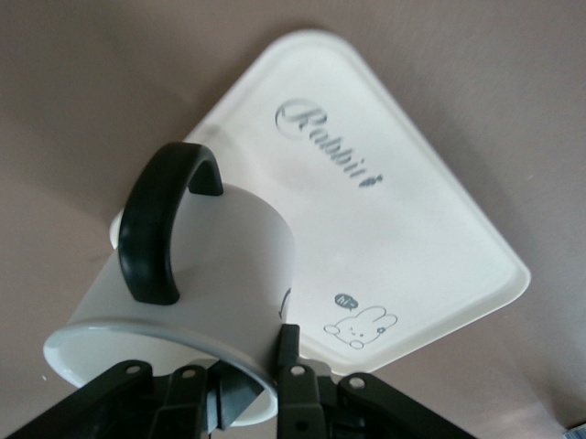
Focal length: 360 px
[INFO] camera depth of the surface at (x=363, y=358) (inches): 15.4
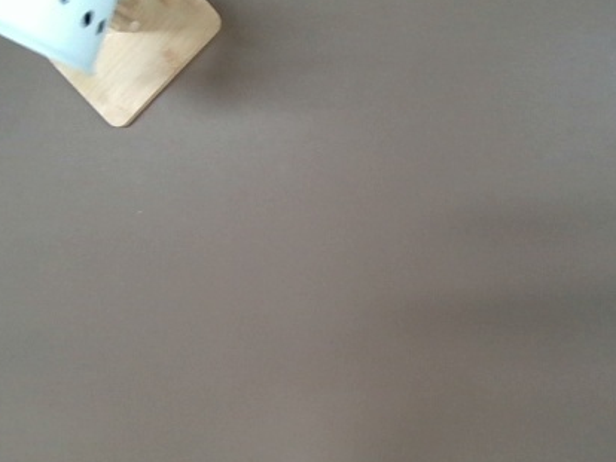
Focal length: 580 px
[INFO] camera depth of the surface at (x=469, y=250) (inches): 24.5
